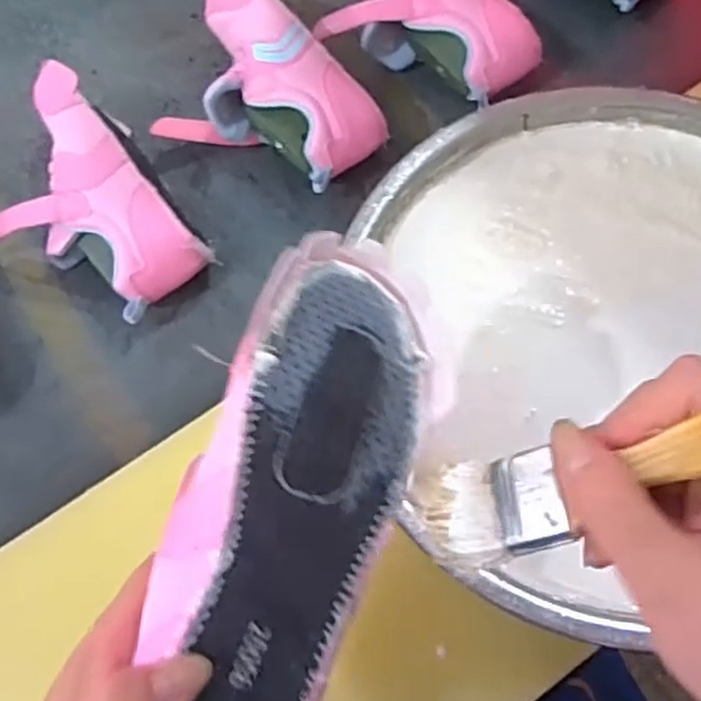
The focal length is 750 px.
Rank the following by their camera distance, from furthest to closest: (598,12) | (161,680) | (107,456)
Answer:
1. (598,12)
2. (107,456)
3. (161,680)

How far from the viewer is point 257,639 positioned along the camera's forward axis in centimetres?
28.0

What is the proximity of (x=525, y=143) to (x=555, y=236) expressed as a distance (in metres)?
0.074

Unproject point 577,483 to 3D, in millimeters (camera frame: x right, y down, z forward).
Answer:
(75, 43, 246)

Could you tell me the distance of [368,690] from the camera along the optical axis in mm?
453

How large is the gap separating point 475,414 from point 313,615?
0.178m

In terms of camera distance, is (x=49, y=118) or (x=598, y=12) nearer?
(x=49, y=118)

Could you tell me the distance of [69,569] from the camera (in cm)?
49.3

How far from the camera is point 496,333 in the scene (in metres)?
0.452

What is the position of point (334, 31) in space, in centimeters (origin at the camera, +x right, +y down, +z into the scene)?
(-1.4, -28.9, 66.6)

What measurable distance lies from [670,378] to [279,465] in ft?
0.474

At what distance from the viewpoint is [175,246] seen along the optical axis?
57.3 centimetres

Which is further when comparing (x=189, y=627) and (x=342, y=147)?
(x=342, y=147)

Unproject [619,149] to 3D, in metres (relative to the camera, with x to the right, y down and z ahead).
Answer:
(0.181, -0.135, 0.493)

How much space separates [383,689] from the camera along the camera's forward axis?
0.453m

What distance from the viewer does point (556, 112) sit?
49.7cm

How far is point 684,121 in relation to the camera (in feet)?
1.594

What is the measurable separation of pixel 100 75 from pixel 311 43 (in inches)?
9.21

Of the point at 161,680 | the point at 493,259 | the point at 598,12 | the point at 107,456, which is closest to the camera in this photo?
the point at 161,680

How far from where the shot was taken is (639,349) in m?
0.439

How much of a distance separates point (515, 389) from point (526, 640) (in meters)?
0.155

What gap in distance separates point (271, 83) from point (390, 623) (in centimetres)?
42.1

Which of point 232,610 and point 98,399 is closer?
point 232,610
